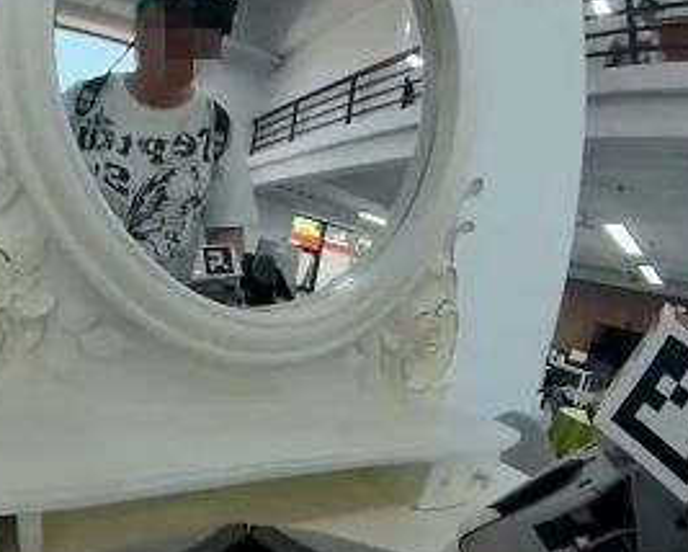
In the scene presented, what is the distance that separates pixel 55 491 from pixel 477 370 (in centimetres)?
67.4

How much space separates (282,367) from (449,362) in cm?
28.4

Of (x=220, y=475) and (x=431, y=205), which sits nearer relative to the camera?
(x=220, y=475)

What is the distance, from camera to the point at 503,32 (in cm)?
61.6

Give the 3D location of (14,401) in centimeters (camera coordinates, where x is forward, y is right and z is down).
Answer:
(22.3, -25.5, 9.3)

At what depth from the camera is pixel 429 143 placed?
21.02 inches

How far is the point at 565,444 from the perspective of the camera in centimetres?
300.8

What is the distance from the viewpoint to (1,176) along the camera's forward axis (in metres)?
0.21

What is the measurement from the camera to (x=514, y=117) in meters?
0.65

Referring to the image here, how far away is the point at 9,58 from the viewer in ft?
0.65

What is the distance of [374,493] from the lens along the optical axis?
41.7 centimetres

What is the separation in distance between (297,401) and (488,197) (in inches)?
16.68

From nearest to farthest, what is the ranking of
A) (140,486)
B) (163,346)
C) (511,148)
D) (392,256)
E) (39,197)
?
(140,486), (39,197), (163,346), (392,256), (511,148)

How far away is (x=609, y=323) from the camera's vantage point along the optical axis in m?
4.68

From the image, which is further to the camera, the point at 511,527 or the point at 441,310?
the point at 441,310

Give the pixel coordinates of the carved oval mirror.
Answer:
(238, 63)

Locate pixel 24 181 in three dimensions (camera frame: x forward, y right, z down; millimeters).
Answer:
(218, -220, -77)

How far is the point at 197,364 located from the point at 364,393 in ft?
0.77
